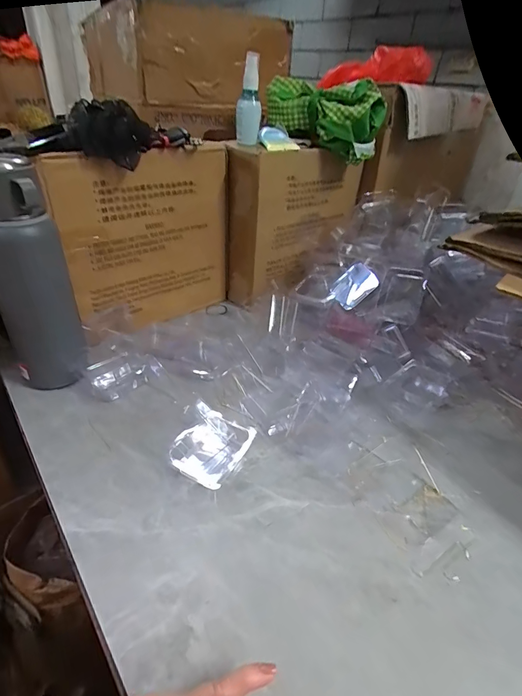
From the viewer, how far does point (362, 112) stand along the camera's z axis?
0.606 m

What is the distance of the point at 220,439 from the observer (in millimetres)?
441

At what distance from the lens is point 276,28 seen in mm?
713

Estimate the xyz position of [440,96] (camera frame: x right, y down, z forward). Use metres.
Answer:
(0.346, -0.485, 0.725)

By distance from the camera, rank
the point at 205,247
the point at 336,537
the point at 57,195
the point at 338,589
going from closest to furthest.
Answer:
the point at 338,589
the point at 336,537
the point at 57,195
the point at 205,247

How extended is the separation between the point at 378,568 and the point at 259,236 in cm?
50.9

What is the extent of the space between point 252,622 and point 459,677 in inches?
6.19

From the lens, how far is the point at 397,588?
12.94 inches

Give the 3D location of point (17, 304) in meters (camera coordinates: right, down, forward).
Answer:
(-0.320, -0.057, 0.495)

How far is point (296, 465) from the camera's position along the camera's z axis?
43.3 cm

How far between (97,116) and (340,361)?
444 millimetres

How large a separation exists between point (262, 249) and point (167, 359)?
0.859 feet

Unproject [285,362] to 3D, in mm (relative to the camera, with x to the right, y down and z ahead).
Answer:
(36, 22, 560)

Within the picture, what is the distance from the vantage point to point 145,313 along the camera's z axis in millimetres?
648

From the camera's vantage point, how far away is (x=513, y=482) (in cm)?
43.1

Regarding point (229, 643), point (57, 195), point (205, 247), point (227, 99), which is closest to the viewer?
point (229, 643)

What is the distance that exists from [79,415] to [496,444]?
0.534m

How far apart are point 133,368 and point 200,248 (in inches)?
9.75

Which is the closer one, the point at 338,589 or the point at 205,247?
the point at 338,589

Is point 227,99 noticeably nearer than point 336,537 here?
No

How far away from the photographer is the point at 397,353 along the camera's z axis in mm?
579

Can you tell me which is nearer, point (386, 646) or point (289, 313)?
point (386, 646)

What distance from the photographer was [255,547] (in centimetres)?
34.9
